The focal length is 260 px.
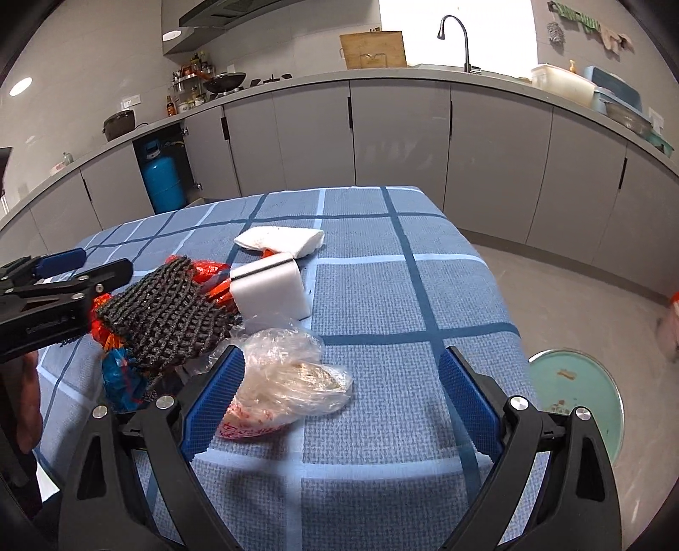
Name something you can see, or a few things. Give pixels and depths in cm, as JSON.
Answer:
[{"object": "sponge", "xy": [271, 291], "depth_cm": 19.1}]

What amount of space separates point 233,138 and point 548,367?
1690 millimetres

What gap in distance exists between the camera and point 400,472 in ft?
0.39

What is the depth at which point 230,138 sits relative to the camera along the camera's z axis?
1316 millimetres

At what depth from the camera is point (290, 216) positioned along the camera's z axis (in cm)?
36.9

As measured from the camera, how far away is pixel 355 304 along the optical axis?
23.2cm

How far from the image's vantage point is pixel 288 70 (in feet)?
4.55

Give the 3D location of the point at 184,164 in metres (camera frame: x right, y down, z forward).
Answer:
(-1.210, -0.895, 1.639)

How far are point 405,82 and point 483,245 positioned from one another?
2.624ft

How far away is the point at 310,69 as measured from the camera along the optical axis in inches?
52.59

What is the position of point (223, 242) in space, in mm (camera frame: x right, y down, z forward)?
(-160, -50, 331)

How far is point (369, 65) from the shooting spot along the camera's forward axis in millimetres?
1090

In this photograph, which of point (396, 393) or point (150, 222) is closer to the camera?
point (396, 393)

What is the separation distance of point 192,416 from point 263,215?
0.35 m

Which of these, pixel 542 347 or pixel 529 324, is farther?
pixel 529 324

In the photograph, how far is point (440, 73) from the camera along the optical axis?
701 millimetres

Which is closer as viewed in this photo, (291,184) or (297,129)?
(297,129)

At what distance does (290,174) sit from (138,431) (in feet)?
4.65
